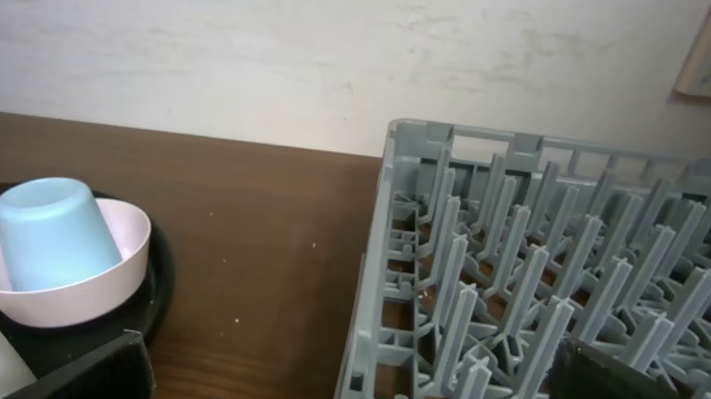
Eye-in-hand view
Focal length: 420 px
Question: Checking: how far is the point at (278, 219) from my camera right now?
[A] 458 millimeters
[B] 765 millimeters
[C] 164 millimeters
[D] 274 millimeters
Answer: [A] 458 millimeters

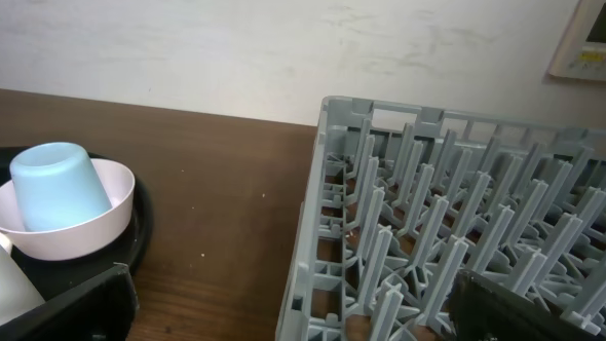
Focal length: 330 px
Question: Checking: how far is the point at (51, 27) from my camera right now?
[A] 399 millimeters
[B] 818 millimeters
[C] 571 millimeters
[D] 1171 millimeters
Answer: [C] 571 millimeters

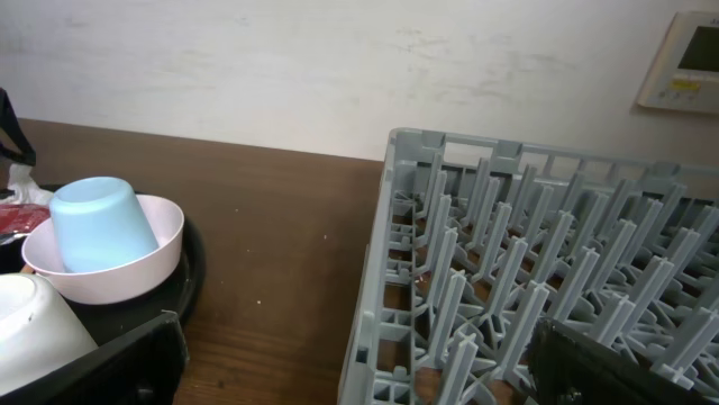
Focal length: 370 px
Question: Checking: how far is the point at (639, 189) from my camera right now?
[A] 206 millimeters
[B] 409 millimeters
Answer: [B] 409 millimeters

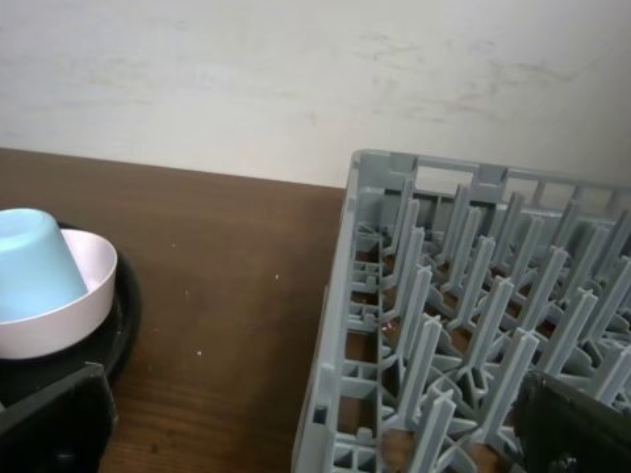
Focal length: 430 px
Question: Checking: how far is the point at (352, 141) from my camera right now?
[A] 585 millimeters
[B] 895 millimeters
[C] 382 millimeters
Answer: [A] 585 millimeters

